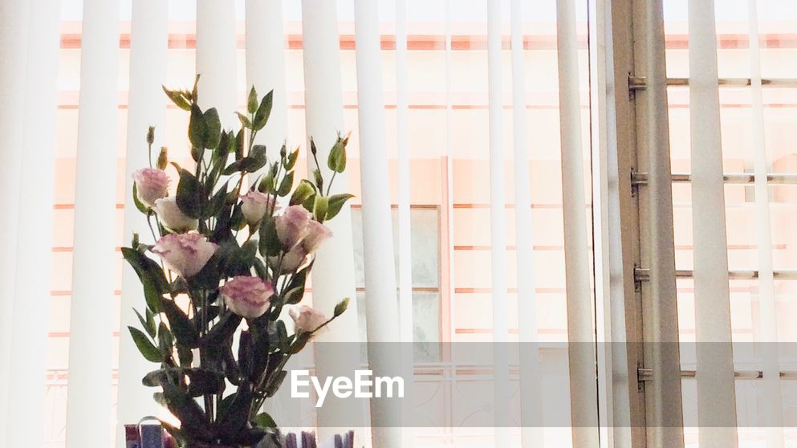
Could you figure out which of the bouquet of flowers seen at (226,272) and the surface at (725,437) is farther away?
The surface at (725,437).
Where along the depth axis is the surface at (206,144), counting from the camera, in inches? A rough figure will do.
Approx. 65in.
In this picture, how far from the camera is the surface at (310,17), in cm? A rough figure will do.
Approx. 207cm.
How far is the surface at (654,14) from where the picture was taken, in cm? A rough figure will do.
Approx. 212cm.
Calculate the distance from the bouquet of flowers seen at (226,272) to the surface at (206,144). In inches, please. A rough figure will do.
Approx. 6in.
